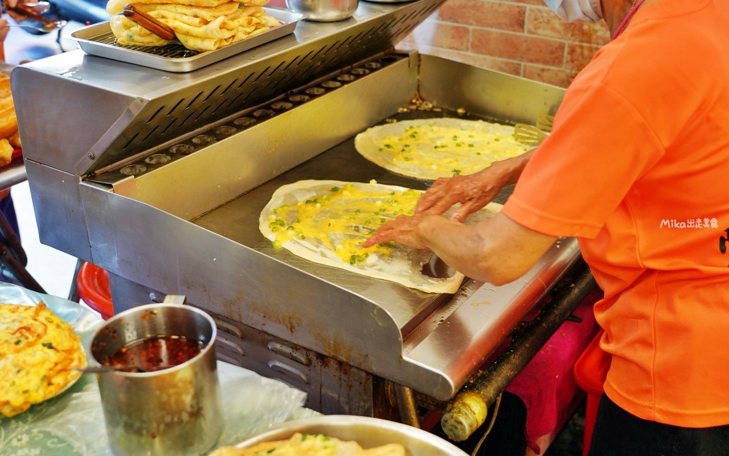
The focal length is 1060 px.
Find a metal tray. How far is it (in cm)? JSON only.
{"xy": [176, 52], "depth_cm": 175.4}
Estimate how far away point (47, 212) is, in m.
1.759
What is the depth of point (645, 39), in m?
1.337
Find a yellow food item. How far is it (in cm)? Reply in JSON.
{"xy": [348, 226], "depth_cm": 187.3}
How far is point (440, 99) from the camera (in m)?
2.466
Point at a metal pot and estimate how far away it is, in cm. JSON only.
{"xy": [363, 435], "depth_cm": 136.0}
